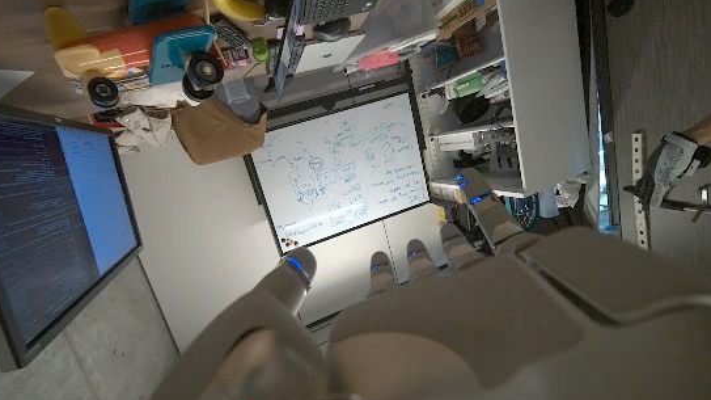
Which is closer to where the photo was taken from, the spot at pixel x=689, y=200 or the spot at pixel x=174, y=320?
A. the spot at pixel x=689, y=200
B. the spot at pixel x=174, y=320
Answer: A.
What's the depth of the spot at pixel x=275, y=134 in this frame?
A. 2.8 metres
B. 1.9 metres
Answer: B.
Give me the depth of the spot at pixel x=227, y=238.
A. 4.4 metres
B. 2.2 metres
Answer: B.
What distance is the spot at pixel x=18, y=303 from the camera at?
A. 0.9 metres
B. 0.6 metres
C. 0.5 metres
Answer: C.
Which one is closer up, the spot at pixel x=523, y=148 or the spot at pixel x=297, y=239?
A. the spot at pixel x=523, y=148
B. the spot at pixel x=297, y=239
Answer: A.
